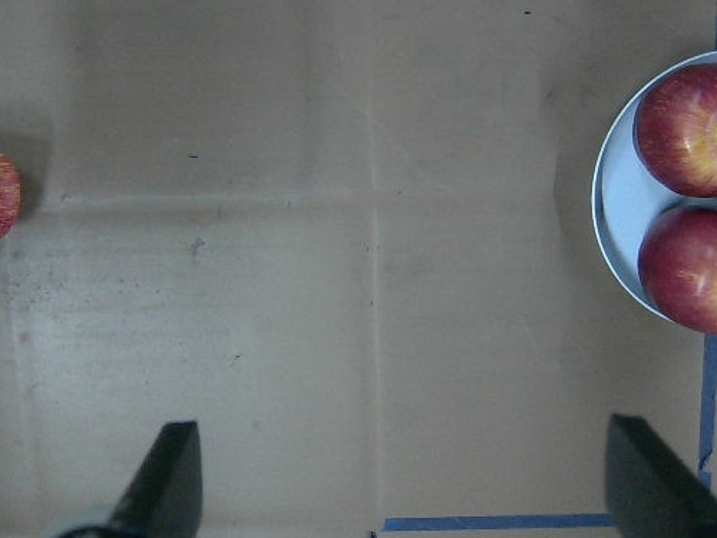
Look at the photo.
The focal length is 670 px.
Fingertips to the plate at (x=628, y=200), what's the distance? No need to be exact.
Answer: approx. 33 centimeters
